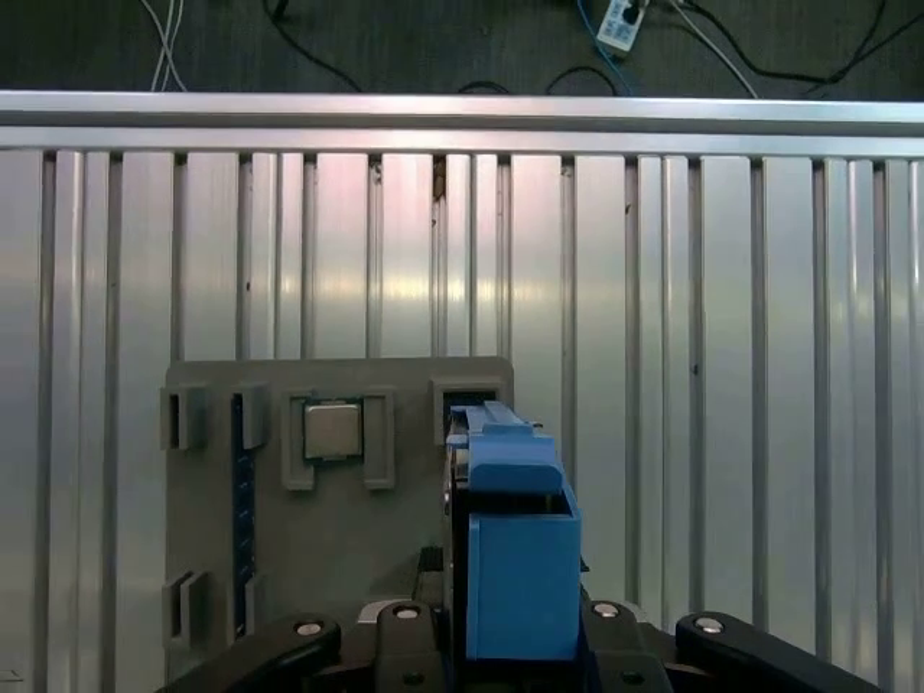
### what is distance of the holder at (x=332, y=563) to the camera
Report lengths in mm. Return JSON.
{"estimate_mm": 338}

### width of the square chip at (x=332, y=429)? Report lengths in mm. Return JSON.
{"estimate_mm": 32}

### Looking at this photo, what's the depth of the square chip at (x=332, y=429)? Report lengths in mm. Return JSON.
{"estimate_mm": 331}

